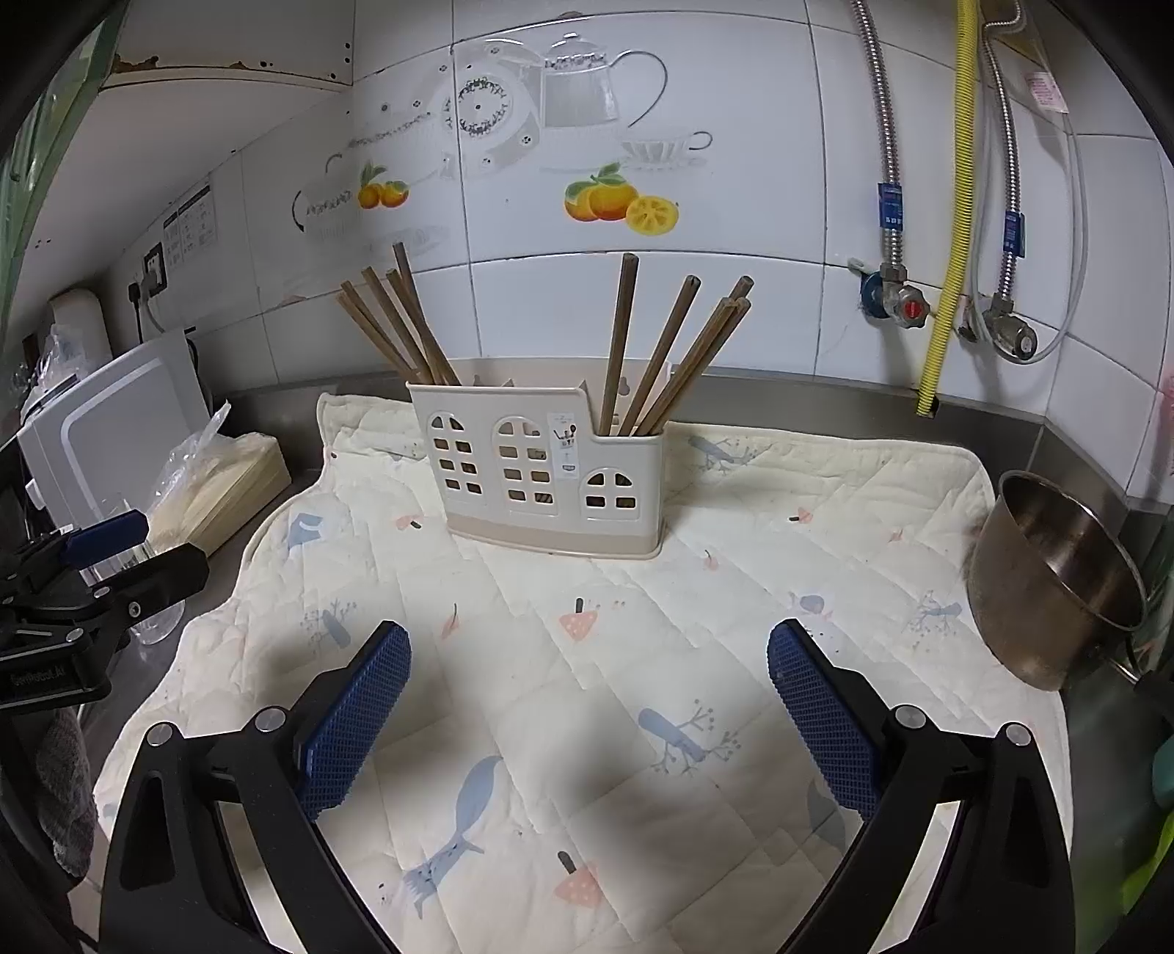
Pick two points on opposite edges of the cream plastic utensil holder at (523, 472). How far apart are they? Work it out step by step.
Actual size: about 15.5 cm
Edges: (535, 359), (535, 550)
Size in pixels = 550 - 359 = 191 px
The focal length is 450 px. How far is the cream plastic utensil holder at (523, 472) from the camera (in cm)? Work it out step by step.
Distance = focal length * actual size / size in pixels = 450 * 15.5 / 191 = 36.5 cm
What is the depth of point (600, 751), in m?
0.224
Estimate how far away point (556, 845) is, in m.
0.177
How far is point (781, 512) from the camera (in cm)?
38.8
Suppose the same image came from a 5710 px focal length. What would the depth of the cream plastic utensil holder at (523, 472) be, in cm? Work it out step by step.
Distance = focal length * actual size / size in pixels = 5710 * 15.5 / 191 = 463.4 cm
